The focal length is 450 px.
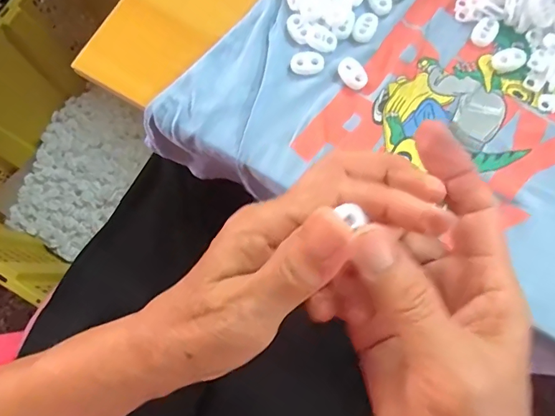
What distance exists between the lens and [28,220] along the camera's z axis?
802 millimetres

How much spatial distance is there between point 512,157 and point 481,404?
0.632ft

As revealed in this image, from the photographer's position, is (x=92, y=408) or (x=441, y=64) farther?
(x=441, y=64)

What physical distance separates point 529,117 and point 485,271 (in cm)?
16.9

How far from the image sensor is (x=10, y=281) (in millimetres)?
577

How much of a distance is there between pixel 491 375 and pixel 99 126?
809 mm

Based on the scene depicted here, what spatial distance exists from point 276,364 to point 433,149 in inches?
10.68

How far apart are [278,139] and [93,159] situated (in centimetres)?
60.9

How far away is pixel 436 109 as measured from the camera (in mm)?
306

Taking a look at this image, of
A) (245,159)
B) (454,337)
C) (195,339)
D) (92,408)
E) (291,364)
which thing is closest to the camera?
(454,337)

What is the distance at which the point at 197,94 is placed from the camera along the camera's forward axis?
0.307 meters

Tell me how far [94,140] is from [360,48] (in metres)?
0.641

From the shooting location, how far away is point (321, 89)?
0.309 meters

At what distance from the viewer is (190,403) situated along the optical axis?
1.256 ft

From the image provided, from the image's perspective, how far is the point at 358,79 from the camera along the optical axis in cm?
30.7

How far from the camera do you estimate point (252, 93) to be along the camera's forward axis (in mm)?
308

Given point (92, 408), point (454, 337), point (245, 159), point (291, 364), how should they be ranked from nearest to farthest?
point (454, 337) < point (92, 408) < point (245, 159) < point (291, 364)

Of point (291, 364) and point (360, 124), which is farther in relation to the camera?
point (291, 364)

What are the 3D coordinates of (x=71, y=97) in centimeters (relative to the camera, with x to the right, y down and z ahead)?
(-38.2, -20.5, 83.1)

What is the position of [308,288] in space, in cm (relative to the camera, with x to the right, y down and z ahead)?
(1.2, 3.0, 16.8)

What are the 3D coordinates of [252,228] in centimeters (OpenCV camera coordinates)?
(-1.1, 0.9, 19.1)

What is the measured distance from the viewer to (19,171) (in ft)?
2.644

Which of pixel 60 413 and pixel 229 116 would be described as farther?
pixel 229 116
